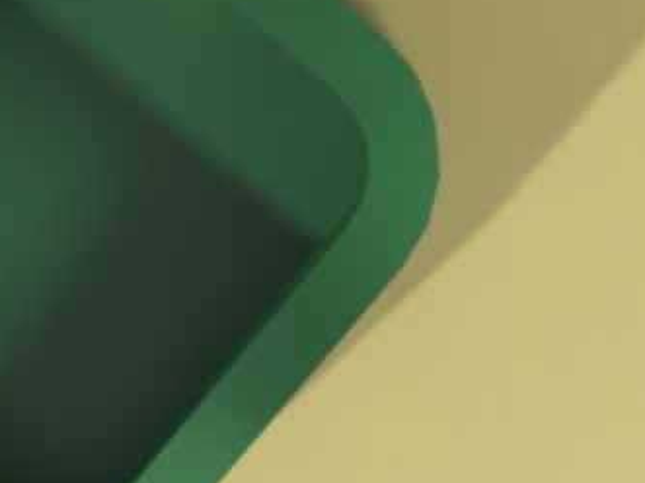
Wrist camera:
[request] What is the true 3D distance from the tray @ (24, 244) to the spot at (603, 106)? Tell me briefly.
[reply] About 0.08 m apart.
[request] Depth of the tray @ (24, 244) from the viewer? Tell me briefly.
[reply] 0.15 m, roughly.
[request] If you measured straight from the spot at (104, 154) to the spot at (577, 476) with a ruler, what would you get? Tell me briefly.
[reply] I'd say 0.08 m.
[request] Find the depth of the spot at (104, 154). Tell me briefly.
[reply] Maybe 0.15 m.
